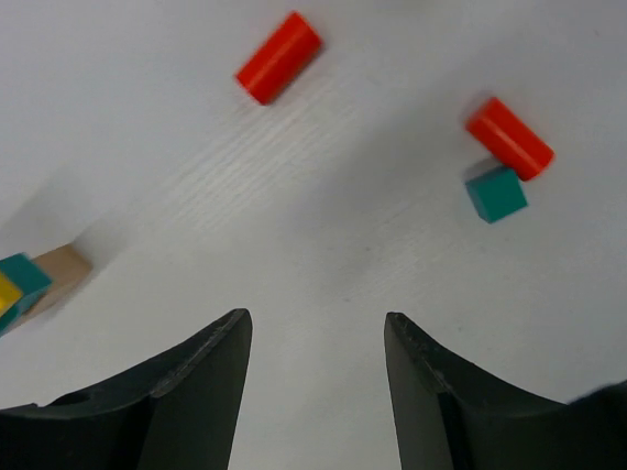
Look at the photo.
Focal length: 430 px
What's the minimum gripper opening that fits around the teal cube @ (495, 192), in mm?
28
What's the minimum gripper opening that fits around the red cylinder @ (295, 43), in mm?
23
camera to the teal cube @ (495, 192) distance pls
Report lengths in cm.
25.0
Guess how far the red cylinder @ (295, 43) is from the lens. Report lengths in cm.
23.1
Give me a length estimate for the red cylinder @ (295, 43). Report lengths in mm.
48
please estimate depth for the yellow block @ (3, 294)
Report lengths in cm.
22.1
